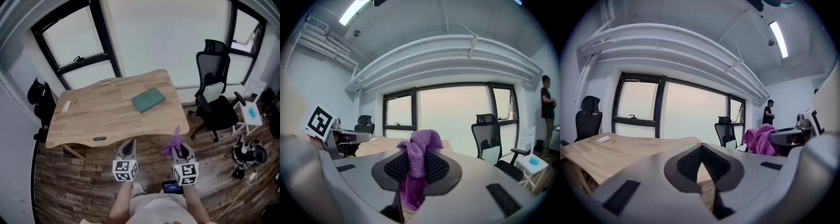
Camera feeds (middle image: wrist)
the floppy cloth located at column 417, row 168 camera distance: 8 centimetres
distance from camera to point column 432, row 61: 90 centimetres
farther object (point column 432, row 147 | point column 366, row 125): point column 366, row 125
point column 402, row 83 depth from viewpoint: 118 centimetres
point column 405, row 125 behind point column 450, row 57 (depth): 66 centimetres
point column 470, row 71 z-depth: 79 centimetres
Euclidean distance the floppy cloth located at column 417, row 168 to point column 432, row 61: 127 centimetres
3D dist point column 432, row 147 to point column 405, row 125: 138 centimetres
